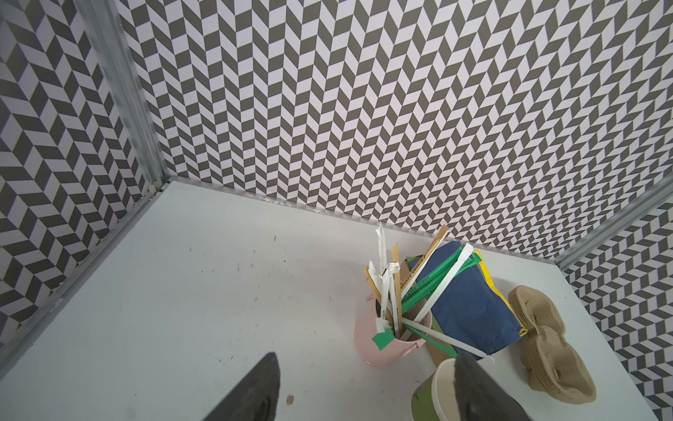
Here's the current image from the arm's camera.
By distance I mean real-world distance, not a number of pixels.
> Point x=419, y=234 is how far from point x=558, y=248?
roughly 47.5 cm
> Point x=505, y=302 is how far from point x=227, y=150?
roughly 66.9 cm
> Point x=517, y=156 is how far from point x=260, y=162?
roughly 58.0 cm
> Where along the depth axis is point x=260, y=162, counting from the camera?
roughly 52.4 cm
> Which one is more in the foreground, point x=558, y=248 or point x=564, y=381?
point x=564, y=381
